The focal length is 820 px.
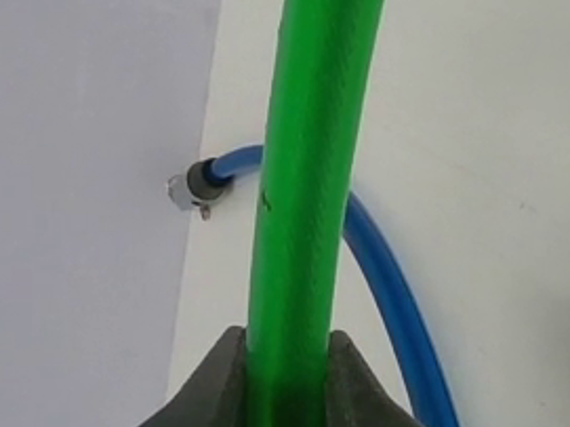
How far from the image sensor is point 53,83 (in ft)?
1.724

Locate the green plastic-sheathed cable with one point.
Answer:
(297,148)

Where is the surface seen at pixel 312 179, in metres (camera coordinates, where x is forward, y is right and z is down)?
(0.103, 0.003, -0.004)

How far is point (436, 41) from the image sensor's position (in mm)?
282

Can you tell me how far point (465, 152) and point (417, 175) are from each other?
0.031m

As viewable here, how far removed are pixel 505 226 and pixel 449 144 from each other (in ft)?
0.141

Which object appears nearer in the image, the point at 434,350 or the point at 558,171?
the point at 558,171

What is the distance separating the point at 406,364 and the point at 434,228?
47 mm

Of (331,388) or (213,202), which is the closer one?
(331,388)

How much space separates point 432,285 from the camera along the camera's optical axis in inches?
10.84

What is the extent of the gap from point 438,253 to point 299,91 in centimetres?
18.3

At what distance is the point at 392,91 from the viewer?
0.310 metres

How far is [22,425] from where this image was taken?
1.950ft

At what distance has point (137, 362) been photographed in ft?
1.995

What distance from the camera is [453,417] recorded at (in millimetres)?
255

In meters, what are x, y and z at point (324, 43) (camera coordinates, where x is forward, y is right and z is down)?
(0.095, 0.005, -0.020)

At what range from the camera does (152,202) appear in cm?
57.2

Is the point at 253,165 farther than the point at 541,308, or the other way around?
the point at 253,165
